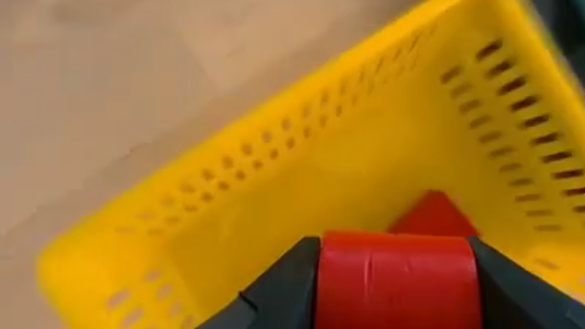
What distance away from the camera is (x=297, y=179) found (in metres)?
0.184

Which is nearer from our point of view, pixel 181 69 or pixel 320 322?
pixel 320 322

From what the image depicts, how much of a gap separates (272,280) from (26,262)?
13.8 cm

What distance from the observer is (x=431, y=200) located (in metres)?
0.188

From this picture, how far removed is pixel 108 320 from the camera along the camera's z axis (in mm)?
137

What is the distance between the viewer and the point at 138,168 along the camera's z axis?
18.6 cm

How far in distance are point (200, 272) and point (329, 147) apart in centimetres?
6.9

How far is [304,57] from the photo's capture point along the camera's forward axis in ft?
0.632

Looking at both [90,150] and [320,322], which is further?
[90,150]

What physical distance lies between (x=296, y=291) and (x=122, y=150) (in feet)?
0.426

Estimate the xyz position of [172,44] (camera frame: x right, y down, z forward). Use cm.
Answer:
(-4.5, -4.6, 18.8)

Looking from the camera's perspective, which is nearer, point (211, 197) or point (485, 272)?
point (485, 272)

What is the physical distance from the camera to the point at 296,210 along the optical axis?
0.601 ft

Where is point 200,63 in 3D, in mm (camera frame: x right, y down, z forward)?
(-35, -39, 188)

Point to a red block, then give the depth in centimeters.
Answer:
[396, 322], 7.7 centimeters

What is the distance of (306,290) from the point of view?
7.5 centimetres

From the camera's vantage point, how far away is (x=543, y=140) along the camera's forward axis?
15.8cm

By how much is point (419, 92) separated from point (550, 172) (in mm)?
61
